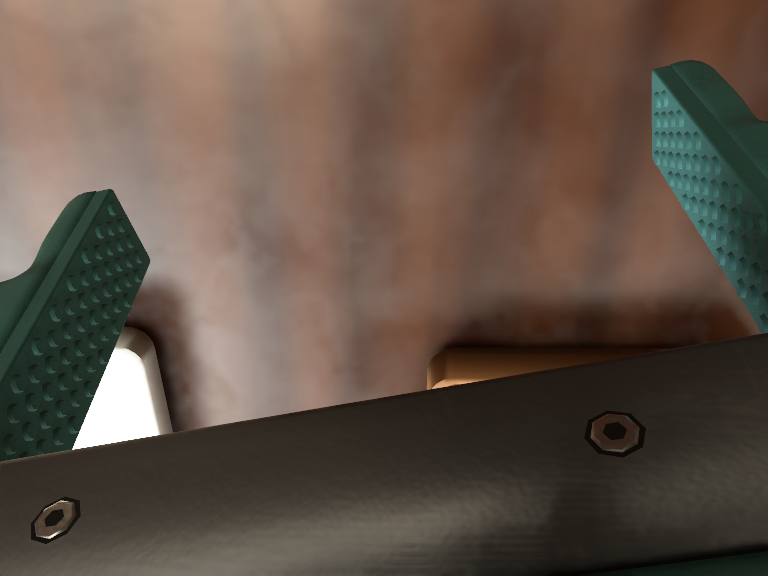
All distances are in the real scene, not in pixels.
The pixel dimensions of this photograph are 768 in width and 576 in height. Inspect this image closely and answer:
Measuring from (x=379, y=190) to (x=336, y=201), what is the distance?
1.6 centimetres

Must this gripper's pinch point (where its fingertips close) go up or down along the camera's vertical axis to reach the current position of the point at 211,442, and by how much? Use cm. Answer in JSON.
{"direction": "down", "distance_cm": 3.9}

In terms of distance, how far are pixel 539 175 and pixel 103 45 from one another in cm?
15.3

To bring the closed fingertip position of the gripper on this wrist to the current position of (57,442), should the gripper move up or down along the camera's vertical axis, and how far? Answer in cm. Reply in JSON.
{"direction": "down", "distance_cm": 4.9}

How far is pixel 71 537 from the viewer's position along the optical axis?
6.4 cm

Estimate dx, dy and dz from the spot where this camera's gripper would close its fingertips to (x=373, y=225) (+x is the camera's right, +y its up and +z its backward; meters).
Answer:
(-0.003, -0.001, -0.116)

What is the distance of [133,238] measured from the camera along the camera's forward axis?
0.156 m

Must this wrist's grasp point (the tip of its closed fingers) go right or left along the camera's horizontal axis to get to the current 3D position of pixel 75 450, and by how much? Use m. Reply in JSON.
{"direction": "left", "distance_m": 0.030}

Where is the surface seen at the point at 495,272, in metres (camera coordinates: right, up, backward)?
(0.043, 0.006, -0.276)

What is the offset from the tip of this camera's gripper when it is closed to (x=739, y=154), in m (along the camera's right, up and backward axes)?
(0.055, -0.004, 0.042)

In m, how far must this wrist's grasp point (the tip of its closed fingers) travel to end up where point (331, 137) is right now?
0.104

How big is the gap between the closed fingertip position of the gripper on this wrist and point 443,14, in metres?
0.102

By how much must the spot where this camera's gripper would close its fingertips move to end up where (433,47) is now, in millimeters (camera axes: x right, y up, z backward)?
(17, 54, -83)

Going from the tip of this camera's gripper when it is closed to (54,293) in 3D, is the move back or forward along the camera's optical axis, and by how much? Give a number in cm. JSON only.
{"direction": "back", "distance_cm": 2.6}

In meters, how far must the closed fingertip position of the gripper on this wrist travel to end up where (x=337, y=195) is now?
0.111

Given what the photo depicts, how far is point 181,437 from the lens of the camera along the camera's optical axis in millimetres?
70

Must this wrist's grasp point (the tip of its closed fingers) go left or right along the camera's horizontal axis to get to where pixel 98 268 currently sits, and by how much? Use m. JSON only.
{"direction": "left", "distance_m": 0.054}

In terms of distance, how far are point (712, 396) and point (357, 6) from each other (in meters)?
0.198

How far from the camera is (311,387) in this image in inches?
12.06

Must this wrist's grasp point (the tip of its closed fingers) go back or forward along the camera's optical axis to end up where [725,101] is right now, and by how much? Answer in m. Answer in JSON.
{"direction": "back", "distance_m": 0.030}
